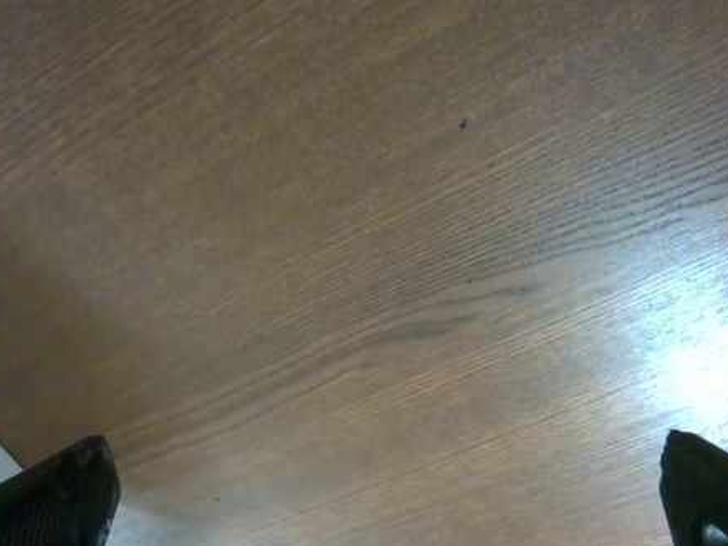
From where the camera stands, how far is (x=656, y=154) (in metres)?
0.25

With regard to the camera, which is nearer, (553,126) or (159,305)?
(553,126)

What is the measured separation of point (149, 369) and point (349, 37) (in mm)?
212

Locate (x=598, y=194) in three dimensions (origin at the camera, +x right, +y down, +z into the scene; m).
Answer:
(0.114, -0.038, 0.258)

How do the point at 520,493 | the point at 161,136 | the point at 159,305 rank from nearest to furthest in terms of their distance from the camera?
the point at 161,136, the point at 159,305, the point at 520,493

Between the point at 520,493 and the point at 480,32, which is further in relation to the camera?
the point at 520,493

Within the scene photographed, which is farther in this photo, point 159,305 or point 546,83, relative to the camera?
point 159,305

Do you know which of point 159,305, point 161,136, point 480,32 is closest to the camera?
point 480,32

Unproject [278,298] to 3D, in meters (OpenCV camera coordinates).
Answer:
(-0.046, 0.014, 0.290)

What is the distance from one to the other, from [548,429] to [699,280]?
4.43 inches

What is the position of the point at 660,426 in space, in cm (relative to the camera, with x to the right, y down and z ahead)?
(16.6, 8.6, 29.5)

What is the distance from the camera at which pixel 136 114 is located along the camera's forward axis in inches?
10.44

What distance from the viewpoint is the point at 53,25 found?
255 mm

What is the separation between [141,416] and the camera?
0.32 m

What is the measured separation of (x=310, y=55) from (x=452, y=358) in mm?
171

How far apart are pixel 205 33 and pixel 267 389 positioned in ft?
0.62

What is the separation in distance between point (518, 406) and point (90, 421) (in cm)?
25.3

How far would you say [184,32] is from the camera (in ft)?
0.82

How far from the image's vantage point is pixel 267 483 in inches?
12.99

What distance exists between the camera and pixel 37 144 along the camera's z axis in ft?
0.90

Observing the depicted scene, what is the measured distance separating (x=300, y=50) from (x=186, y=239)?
4.42 inches

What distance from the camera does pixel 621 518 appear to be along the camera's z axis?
31.7 cm

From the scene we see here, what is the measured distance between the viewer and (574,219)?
263 millimetres
